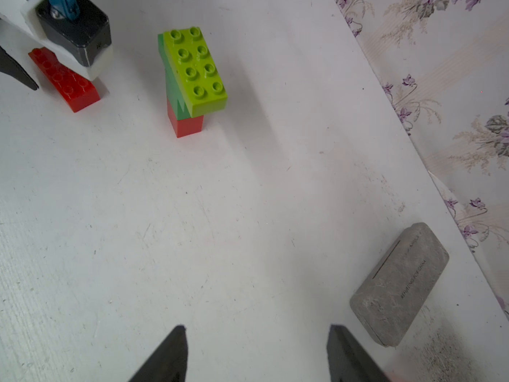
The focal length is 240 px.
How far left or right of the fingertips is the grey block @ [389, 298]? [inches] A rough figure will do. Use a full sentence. Laterally, the grey block @ [389, 298] lies away from the gripper tips by 7 in right.
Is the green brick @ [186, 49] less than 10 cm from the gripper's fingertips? no
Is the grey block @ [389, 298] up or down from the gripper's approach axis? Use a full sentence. In gripper coordinates, pointing straight at the grey block @ [389, 298] requires the gripper to move down.
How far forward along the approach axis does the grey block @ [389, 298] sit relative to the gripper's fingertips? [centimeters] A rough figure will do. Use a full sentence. For the fingertips to be even with the grey block @ [389, 298], the arm must advance 16 cm.
